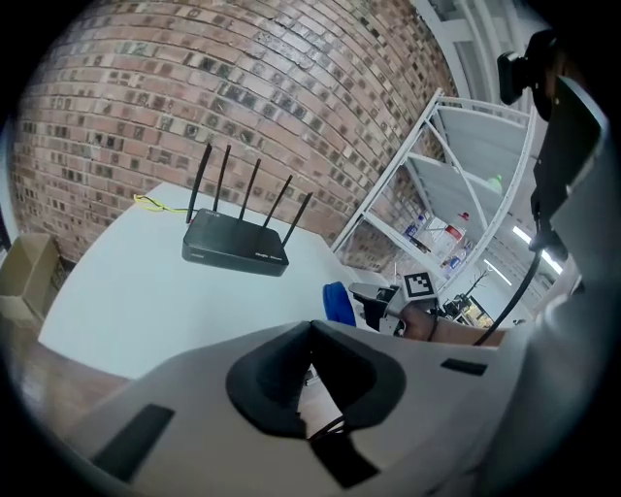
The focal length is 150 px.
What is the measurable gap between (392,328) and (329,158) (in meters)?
0.695

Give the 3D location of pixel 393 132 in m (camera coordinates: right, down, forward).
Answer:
(0.466, -0.644, 0.637)

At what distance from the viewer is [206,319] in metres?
0.200

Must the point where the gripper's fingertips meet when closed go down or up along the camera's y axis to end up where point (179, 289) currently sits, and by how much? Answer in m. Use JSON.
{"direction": "down", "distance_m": 0.024}

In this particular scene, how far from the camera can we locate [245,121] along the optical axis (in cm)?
41.6

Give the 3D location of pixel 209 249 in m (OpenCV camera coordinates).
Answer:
(-0.208, 0.007, 0.265)

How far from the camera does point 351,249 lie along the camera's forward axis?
111.8cm

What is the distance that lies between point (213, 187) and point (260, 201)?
0.208 m

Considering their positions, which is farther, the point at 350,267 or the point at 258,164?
the point at 350,267

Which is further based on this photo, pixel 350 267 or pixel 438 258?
pixel 350 267

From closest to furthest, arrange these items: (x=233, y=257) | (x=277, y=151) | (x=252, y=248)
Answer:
1. (x=233, y=257)
2. (x=252, y=248)
3. (x=277, y=151)

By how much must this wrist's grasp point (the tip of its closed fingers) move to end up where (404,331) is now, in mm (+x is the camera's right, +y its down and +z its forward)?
(182, 120, 135)

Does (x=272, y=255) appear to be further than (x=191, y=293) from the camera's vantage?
Yes

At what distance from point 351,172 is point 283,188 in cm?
45.6

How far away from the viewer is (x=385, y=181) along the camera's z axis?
0.748 meters

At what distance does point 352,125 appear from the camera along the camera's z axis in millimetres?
558

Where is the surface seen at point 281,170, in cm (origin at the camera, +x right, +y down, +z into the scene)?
(-12.4, -32.9, 58.4)

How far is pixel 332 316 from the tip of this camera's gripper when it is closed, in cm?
28.5

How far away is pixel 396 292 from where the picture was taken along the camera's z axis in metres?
0.264

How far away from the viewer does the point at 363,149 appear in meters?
0.650

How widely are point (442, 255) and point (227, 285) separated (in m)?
0.954

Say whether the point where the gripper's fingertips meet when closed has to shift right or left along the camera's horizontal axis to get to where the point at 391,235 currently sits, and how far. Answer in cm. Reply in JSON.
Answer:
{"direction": "right", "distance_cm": 38.3}

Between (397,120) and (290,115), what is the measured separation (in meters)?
0.613

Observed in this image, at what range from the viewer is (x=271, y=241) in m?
0.425

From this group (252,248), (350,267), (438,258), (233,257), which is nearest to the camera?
(233,257)

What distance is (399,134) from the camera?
655 millimetres

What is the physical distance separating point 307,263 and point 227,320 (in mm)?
347
